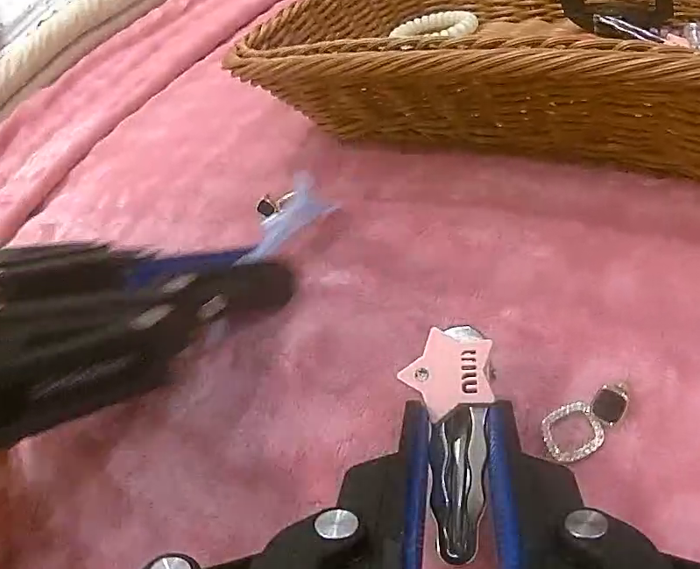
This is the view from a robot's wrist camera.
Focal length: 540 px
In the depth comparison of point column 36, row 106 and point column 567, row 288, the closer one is point column 567, row 288.
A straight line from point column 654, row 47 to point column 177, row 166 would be 282 millimetres long.
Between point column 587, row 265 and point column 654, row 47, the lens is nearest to point column 654, row 47.
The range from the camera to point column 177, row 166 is 329 millimetres.
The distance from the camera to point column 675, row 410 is 116 millimetres.
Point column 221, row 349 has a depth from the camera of 196 millimetres.
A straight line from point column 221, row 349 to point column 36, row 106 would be 521 millimetres long.
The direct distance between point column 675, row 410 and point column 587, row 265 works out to 58 millimetres.
